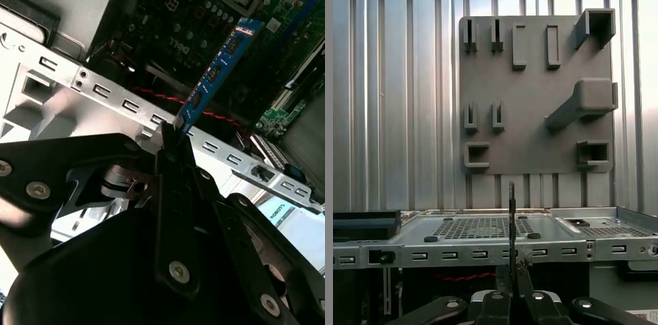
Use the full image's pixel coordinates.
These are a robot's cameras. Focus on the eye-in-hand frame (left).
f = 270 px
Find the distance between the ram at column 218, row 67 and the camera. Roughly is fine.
about 14 cm

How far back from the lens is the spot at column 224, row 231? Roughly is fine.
about 9 cm

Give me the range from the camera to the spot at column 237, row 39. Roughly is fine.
about 13 cm

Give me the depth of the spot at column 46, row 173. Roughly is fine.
about 8 cm

